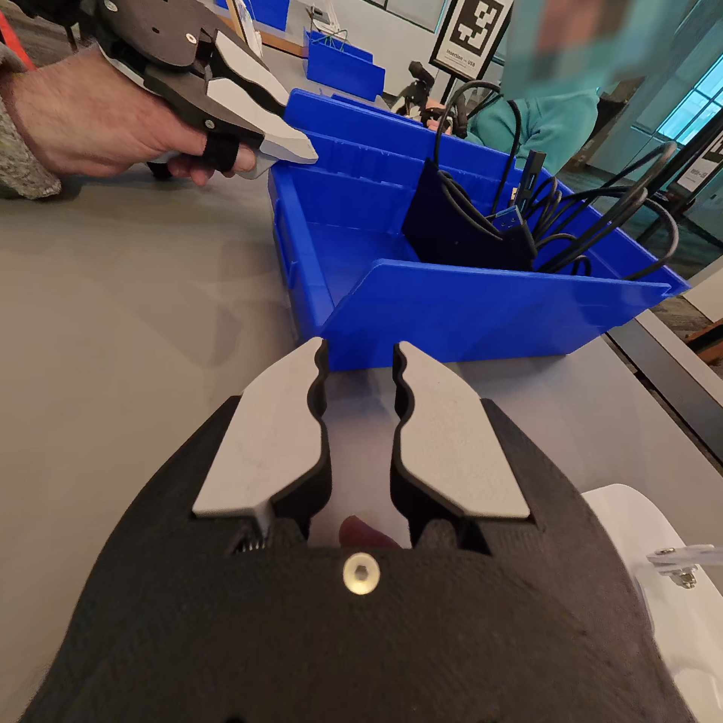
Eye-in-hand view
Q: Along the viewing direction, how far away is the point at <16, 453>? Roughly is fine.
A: 13 cm
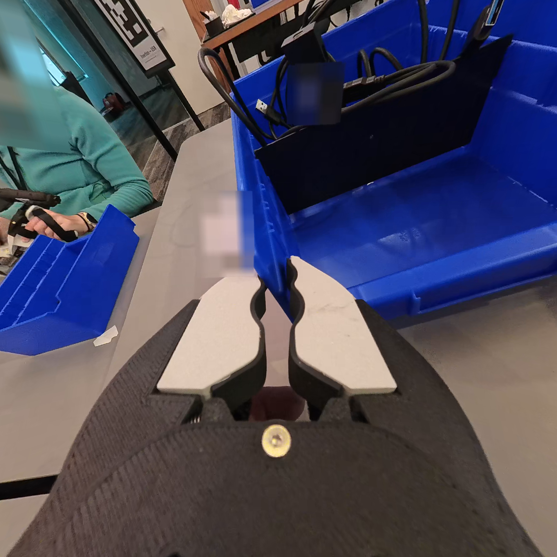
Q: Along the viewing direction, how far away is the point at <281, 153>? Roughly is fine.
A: 20 cm
